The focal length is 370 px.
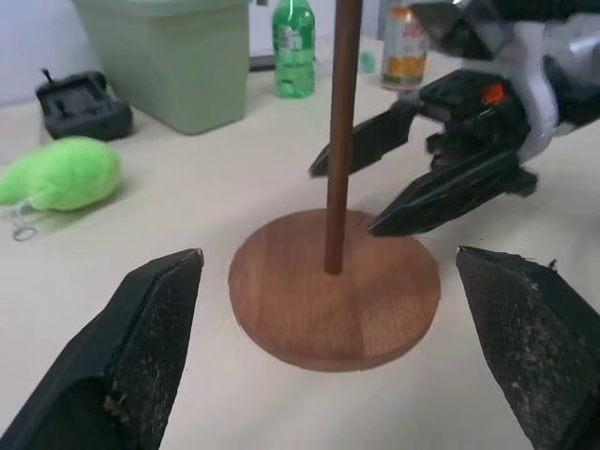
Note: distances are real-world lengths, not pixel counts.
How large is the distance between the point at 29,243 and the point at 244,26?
11.77 inches

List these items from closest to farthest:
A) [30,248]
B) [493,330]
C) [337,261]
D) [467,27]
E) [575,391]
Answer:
1. [575,391]
2. [493,330]
3. [467,27]
4. [337,261]
5. [30,248]

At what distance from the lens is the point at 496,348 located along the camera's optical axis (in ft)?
0.27

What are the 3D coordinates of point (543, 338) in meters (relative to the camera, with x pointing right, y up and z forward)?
(0.045, -0.021, 0.068)

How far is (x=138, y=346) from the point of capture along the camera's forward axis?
0.06 meters

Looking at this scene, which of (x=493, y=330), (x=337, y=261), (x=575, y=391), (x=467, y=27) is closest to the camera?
(x=575, y=391)

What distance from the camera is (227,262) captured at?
0.27 meters

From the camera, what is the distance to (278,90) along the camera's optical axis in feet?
1.77

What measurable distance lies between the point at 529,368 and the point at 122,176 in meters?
0.38

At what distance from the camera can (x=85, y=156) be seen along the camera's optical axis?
0.31m

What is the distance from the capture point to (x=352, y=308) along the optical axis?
0.22 metres

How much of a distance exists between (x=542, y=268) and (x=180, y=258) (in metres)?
0.08

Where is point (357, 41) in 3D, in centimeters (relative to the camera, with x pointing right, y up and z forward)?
(2.3, 7.4, 14.6)

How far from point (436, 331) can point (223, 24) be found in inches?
13.97

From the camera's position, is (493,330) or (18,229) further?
(18,229)

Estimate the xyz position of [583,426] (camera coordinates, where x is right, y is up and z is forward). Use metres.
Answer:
(0.048, -0.033, 0.061)

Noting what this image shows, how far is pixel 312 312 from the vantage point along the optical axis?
0.718 feet

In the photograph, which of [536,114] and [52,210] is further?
[52,210]

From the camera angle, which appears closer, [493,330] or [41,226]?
[493,330]

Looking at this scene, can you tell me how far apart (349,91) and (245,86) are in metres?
0.33

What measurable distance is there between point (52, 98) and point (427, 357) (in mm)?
521

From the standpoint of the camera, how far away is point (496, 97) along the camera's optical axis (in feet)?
0.60

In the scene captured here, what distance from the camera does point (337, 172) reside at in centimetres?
17.9
